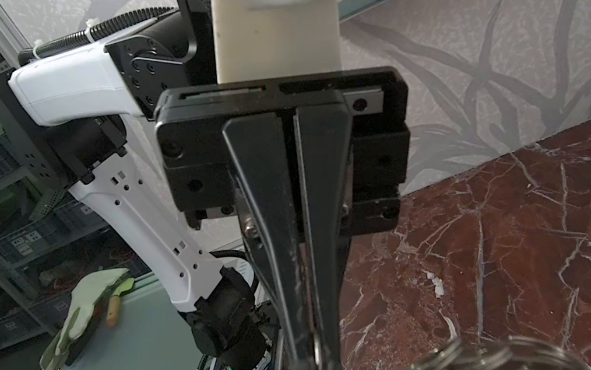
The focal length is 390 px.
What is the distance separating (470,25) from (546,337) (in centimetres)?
47.0

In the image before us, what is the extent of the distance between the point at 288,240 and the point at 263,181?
2.0cm

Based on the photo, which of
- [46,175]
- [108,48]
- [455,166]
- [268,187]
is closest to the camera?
[268,187]

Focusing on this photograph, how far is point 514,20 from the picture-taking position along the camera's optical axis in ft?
2.092

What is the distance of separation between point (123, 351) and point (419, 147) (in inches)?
26.32

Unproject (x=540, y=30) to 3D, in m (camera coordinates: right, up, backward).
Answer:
(0.423, 0.249, -0.643)

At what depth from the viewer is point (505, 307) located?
1.526ft

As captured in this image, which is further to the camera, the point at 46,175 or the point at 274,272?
the point at 46,175

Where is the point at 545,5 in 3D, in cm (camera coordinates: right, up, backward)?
(42.0, 28.3, -62.3)

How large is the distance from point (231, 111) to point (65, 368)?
2.900 ft

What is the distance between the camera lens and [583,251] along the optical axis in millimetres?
469

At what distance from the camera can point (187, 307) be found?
0.497 m

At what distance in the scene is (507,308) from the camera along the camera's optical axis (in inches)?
18.27

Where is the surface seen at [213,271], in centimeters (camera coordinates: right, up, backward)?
(-10.4, -10.1, -51.8)

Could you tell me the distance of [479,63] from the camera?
2.225 ft

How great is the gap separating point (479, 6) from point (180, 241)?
585 mm

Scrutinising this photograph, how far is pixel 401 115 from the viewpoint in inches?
6.47

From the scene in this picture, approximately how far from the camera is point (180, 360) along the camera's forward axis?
0.677 m

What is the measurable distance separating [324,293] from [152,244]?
15.90 inches

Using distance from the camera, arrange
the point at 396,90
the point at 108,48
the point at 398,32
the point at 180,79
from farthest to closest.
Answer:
1. the point at 398,32
2. the point at 108,48
3. the point at 180,79
4. the point at 396,90

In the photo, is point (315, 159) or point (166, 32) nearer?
point (315, 159)

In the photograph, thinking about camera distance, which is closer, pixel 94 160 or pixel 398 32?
pixel 94 160

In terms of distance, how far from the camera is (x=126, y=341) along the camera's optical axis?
0.797 metres
